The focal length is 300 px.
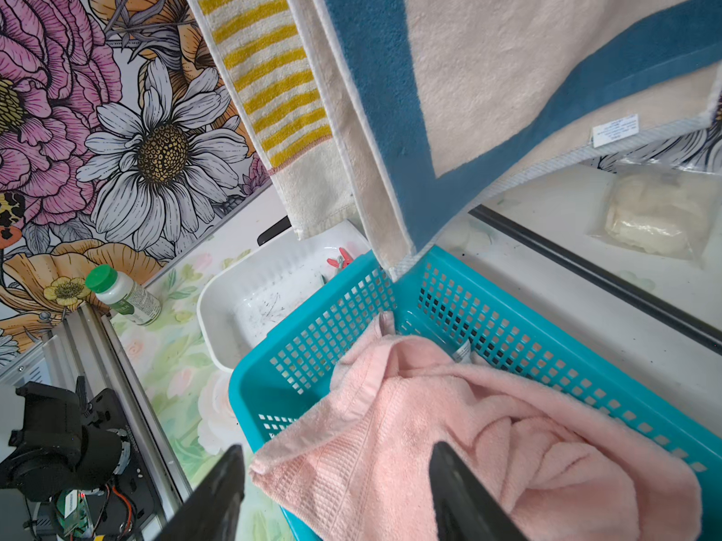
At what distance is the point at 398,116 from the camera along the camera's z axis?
21.3cm

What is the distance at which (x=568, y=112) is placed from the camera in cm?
28.0

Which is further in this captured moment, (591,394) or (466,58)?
(591,394)

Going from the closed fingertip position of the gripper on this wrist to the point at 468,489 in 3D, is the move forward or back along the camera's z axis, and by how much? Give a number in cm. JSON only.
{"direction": "back", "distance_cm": 2.0}

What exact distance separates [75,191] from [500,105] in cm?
59.2

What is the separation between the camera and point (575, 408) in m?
0.261

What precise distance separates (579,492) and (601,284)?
0.242m

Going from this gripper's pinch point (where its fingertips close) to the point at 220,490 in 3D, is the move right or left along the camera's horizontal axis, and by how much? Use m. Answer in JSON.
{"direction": "left", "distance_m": 0.027}

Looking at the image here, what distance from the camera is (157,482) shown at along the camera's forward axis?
342mm

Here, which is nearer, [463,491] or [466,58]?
[463,491]

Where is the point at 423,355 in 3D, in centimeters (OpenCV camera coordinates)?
(6.2, 8.2, 31.4)

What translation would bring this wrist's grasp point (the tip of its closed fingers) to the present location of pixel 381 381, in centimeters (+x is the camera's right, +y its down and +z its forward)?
(2.6, 4.6, 19.7)

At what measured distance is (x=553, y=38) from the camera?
0.724 feet

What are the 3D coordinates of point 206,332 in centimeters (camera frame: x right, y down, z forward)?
(-20.2, 7.6, 37.5)

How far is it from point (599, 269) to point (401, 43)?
350 millimetres

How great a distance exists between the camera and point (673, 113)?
0.886ft

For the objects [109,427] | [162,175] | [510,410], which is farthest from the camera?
[162,175]

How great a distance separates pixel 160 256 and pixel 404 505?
59.6 centimetres

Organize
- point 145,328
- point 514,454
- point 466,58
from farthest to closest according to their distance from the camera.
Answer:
point 145,328
point 514,454
point 466,58

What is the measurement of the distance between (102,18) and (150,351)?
0.441 metres

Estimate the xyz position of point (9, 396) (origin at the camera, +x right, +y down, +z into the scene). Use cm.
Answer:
(-32.2, 10.7, 24.6)

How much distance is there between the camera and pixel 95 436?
327 mm

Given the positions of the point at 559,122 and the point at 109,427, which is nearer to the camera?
the point at 559,122

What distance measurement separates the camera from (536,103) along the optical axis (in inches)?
9.82

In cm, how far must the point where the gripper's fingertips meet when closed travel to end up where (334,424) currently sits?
19.0

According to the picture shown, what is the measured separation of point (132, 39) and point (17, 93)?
16.1cm

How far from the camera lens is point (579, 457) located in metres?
0.240
